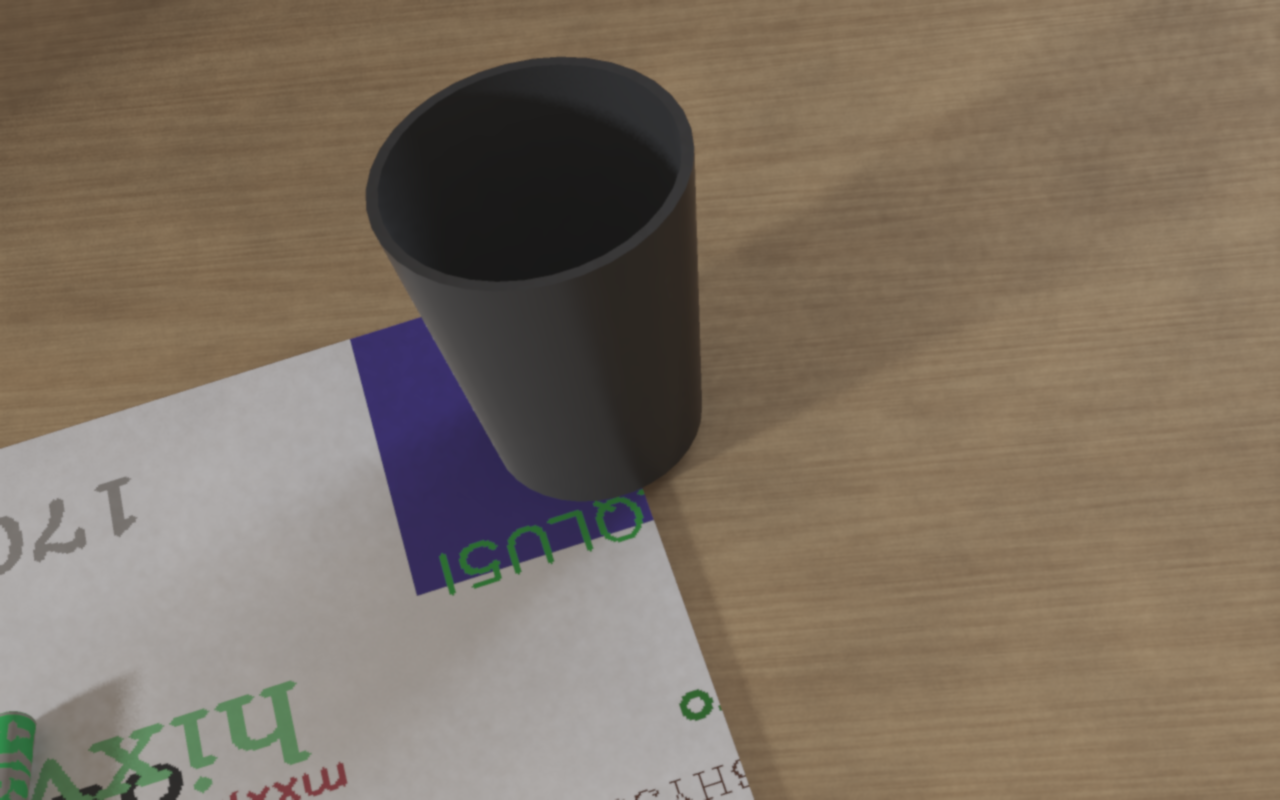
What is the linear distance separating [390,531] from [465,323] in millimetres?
86

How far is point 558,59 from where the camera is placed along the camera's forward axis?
0.61 m

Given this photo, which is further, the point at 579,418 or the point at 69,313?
the point at 69,313

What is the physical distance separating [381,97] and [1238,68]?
258 millimetres

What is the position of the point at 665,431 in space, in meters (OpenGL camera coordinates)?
(0.006, -0.008, -0.621)

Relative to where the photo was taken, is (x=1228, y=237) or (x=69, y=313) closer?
(x=1228, y=237)

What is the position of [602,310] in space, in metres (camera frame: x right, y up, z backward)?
(-0.009, 0.021, -0.569)

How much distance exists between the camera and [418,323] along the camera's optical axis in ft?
2.25

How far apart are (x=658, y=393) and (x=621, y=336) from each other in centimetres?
3.1

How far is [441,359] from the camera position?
67.5 cm

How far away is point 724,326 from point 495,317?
0.12 meters

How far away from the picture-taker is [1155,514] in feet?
1.98

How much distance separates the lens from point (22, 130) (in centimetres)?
77.6

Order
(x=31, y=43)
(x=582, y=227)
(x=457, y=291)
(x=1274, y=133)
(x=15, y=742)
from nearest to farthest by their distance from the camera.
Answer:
(x=457, y=291)
(x=15, y=742)
(x=582, y=227)
(x=1274, y=133)
(x=31, y=43)

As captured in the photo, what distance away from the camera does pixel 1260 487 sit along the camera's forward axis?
603mm

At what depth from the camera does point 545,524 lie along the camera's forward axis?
0.63 meters

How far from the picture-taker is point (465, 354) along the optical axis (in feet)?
1.93
